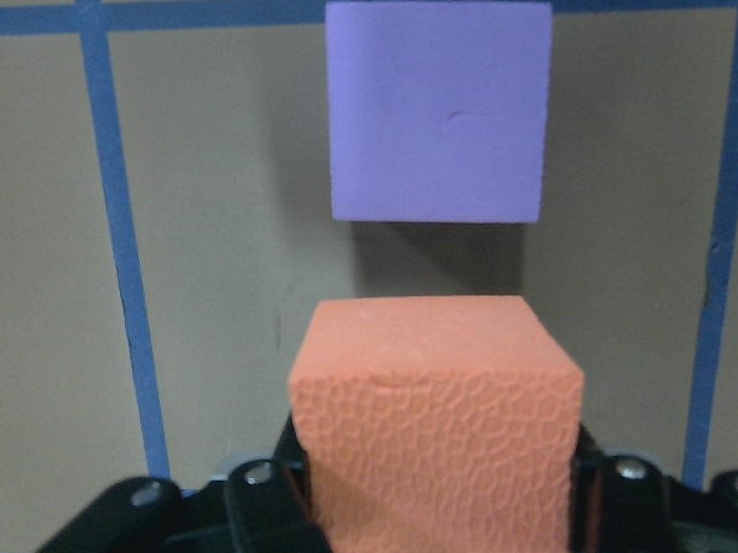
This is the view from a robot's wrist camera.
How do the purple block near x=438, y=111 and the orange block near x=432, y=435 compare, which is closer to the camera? orange block
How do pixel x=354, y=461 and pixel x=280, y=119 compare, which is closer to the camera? pixel x=354, y=461
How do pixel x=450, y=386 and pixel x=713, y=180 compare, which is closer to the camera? pixel x=450, y=386
